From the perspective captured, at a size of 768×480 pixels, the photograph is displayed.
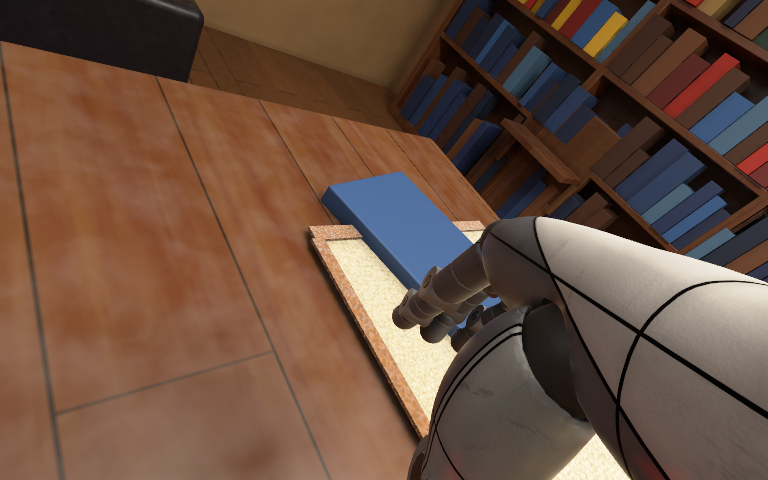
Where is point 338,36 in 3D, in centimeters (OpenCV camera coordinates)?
(-35.7, -159.5, 303.0)

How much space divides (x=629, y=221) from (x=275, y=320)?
97.19 inches

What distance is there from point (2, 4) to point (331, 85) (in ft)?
7.025

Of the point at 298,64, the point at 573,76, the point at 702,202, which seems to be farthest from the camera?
the point at 298,64

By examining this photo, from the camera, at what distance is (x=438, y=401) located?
0.313 ft

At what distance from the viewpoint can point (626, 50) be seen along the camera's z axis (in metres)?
2.047

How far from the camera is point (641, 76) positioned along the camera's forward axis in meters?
2.018

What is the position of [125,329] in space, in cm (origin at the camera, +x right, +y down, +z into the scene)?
(-18.0, 6.2, 26.9)

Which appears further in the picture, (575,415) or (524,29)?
(524,29)

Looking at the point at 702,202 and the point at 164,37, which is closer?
the point at 164,37

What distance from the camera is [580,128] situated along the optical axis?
2.228 m

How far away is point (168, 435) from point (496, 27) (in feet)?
9.504

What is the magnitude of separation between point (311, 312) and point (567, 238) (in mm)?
304

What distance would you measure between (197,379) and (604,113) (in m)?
2.661

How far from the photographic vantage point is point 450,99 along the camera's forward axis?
9.248ft

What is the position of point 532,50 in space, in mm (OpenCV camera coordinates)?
(920, -1174, 2394)

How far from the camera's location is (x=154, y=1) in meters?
1.157

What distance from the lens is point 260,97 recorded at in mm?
2242

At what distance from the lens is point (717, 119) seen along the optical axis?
5.980 feet

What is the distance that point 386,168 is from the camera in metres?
0.667

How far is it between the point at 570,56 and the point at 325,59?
1815 mm

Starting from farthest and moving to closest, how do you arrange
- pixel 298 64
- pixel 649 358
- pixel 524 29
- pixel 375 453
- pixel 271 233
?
pixel 298 64 → pixel 524 29 → pixel 271 233 → pixel 375 453 → pixel 649 358

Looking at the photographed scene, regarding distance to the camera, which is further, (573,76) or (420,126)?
(420,126)
